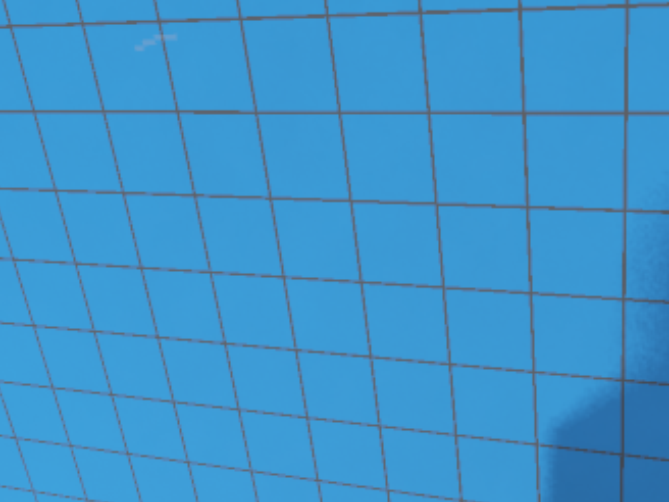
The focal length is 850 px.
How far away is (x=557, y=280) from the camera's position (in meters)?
0.10

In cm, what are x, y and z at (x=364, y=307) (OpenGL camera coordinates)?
(0.4, -0.8, -11.7)

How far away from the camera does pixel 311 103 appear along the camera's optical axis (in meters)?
0.11

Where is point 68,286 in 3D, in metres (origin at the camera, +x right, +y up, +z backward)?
(-0.040, -0.006, -0.137)

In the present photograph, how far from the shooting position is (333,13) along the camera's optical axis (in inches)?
3.99

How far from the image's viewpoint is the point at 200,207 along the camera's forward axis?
121 millimetres

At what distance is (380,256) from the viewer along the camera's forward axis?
4.42 inches

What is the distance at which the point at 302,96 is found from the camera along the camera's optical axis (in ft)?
0.35

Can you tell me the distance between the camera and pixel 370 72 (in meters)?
0.10

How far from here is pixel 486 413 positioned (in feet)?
0.38

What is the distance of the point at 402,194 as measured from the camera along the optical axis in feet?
0.35
